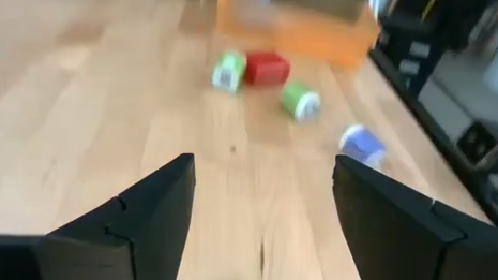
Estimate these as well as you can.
Compute the distance along the gripper's forward axis from the finger tips to the red charger block located at (266, 65). Use inches. A rough figure will do. Digits only. Answer: 13
Is the red charger block located at (266, 65) sitting left or right of the fingertips? Answer: right
